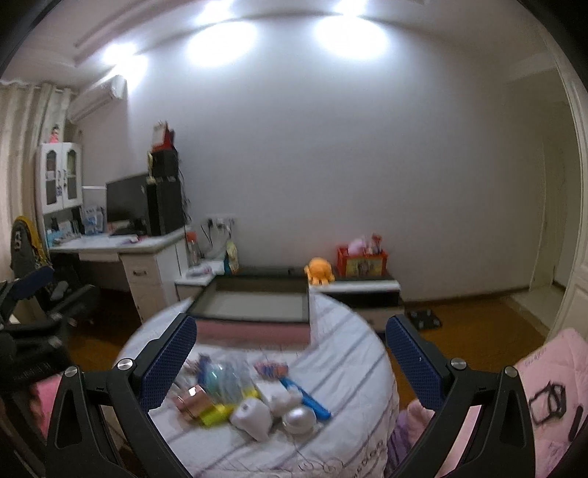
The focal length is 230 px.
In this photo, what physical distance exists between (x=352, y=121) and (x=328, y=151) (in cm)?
29.3

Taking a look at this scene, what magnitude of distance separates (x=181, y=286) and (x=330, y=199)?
1172mm

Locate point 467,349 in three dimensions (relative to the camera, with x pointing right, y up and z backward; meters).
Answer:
(1.272, -0.696, -1.126)

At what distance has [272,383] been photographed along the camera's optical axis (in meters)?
0.322

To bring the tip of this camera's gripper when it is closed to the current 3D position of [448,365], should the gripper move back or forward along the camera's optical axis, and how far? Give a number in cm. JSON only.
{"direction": "back", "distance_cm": 6.7}

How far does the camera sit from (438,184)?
1.438m

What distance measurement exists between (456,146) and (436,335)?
1509 millimetres

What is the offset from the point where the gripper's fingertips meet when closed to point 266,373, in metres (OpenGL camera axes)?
(-0.038, -0.161, -0.202)

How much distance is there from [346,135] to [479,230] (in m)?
1.466

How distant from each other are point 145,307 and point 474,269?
108.55 inches

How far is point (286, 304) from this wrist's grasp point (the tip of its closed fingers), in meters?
0.475

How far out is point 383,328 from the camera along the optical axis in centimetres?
137.2

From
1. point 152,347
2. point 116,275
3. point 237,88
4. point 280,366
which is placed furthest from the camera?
point 116,275

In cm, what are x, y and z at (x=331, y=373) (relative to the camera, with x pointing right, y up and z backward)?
(7.5, -21.5, -35.8)

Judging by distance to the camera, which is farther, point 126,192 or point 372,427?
point 126,192

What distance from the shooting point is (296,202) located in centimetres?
155.0

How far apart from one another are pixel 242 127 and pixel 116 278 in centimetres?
196.6

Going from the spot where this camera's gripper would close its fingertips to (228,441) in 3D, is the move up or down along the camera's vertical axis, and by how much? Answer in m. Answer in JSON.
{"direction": "down", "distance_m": 0.223}

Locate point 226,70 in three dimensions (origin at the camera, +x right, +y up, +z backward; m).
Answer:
(-0.476, 1.375, -1.259)

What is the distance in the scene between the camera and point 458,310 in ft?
5.260

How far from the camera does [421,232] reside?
156.2 centimetres

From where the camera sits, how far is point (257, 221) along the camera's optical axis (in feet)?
5.260

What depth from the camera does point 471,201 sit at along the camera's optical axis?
56.92 inches

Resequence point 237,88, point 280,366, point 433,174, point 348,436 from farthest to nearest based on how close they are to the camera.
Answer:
point 433,174 → point 237,88 → point 280,366 → point 348,436

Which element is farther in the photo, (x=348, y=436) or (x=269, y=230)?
(x=269, y=230)

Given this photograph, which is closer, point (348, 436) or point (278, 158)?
point (348, 436)

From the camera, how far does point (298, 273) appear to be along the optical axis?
5.009ft
